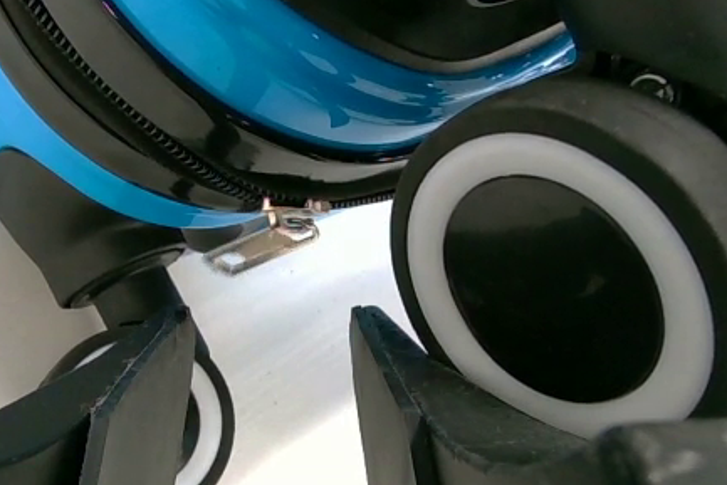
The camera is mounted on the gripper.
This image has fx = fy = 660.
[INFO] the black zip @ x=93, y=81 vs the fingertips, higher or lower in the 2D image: higher
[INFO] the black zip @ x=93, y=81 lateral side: left
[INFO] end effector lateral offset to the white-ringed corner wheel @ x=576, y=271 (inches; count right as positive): 1.7
